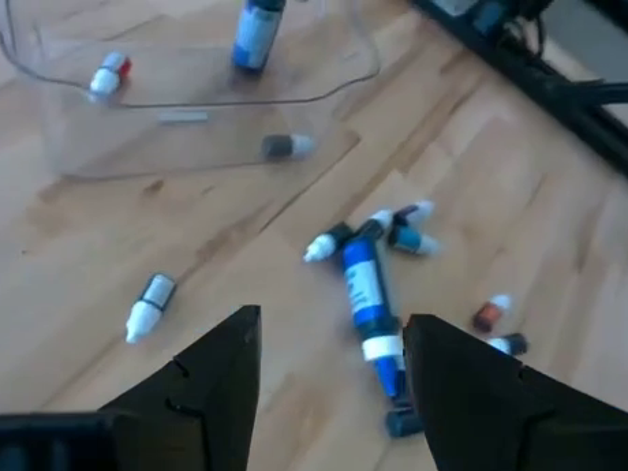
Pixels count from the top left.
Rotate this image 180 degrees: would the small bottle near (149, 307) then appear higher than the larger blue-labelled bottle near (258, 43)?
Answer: yes
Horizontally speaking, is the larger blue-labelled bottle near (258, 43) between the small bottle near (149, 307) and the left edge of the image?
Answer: no
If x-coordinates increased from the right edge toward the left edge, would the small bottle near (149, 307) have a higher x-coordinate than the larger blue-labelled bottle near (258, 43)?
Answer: yes
